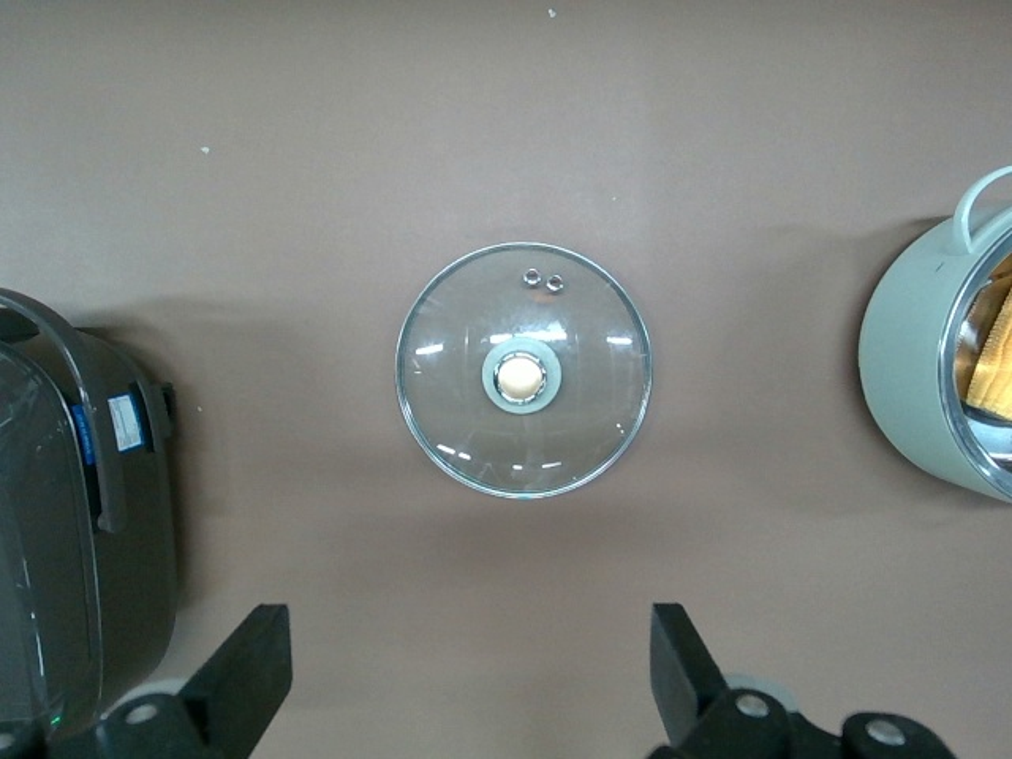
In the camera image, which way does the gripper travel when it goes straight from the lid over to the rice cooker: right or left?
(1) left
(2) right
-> 1
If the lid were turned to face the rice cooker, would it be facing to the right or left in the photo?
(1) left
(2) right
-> 1
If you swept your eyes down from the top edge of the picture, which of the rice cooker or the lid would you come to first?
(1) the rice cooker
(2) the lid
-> 2
